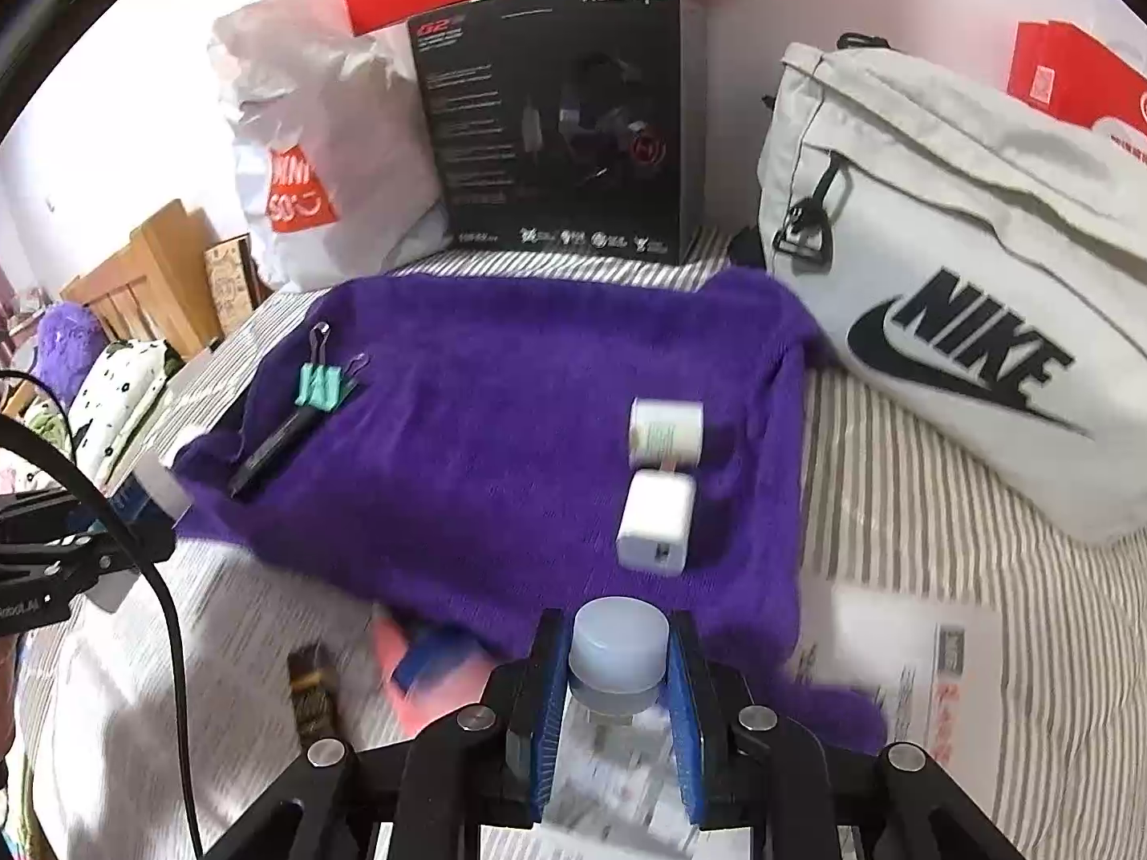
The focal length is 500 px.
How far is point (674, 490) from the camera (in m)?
0.191
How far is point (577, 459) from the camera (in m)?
0.238
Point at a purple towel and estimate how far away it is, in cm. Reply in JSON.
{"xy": [467, 486], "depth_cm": 23.2}
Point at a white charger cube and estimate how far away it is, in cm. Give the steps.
Location: (649, 541)
Edge pixels: (648, 571), (662, 471)
Size in the image = √((662 − 648)² + (571 − 471)²) = 101 px
Actual size ≈ 4.0 cm
Depth = focal length × actual size ÷ size in the image = 500 × 4.0 ÷ 101 = 19.8 cm
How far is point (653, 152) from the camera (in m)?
0.281
